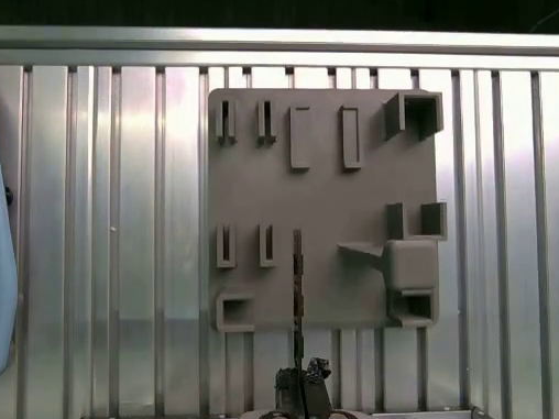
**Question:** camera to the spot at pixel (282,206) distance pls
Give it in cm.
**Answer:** Approx. 39.0 cm.

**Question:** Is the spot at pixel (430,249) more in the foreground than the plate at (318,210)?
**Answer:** Yes.

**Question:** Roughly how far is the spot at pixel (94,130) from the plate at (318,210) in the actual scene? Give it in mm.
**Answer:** Approx. 215 mm.

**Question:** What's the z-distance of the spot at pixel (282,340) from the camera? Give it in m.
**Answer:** Approx. 0.392 m.

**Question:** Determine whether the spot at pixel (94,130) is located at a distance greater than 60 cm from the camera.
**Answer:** No.

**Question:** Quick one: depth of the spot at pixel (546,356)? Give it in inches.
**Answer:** Approx. 16.1 in.

